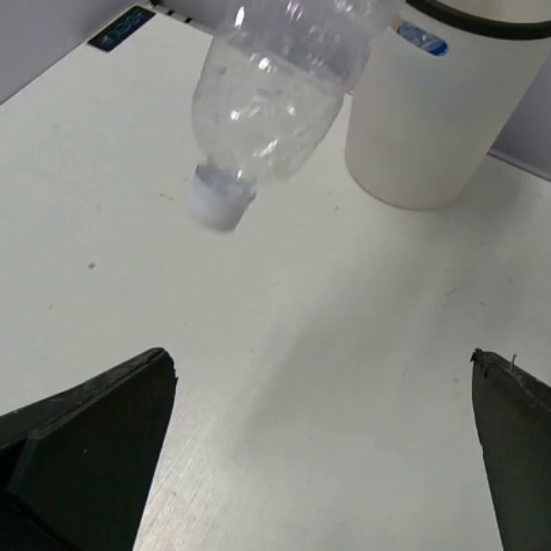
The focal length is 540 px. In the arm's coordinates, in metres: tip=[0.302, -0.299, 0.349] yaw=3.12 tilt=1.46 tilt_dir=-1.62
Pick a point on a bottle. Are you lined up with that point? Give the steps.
Bottle: pixel (278, 77)
Where the gripper would land if lowered vertically: (264, 543)
Offset right in the picture ≈ -0.021 m (measured parallel to the ground, though from here the point appears right of the landing spot)
Offset up in the picture ≈ 0.136 m
Picture right, in the arm's axes = (cos(yaw), sin(yaw)) = (cos(3.12), sin(3.12)) = (-1.000, 0.022)
Picture up, in the arm's axes = (-sin(yaw), cos(yaw)) = (-0.022, -1.000)
Move = offset right * picture right + offset up * picture up = -0.021 * (-1.000, 0.022) + 0.136 * (-0.022, -1.000) = (0.018, -0.136) m
Target = tip + move = (0.302, -0.299) + (0.018, -0.136) = (0.320, -0.435) m
Length of the move = sqrt(0.018^2 + (-0.136)^2) = 0.137 m
Lined up (within 0.02 m)? 0.137 >= 0.02, so no
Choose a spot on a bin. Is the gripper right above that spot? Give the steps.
Bin: pixel (454, 98)
Where the gripper would land if lowered vertically: (264, 543)
Offset right in the picture ≈ 0.134 m
Offset up in the picture ≈ 0.347 m
Picture right, in the arm's axes = (cos(yaw), sin(yaw)) = (cos(3.12), sin(3.12)) = (-1.000, 0.022)
Picture up, in the arm's axes = (-sin(yaw), cos(yaw)) = (-0.022, -1.000)
Move = offset right * picture right + offset up * picture up = 0.134 * (-1.000, 0.022) + 0.347 * (-0.022, -1.000) = (-0.142, -0.344) m
Target = tip + move = (0.302, -0.299) + (-0.142, -0.344) = (0.160, -0.643) m
Length of the move = sqrt((-0.142)^2 + (-0.344)^2) = 0.372 m
Lined up (within 0.02 m)? 0.372 >= 0.02, so no
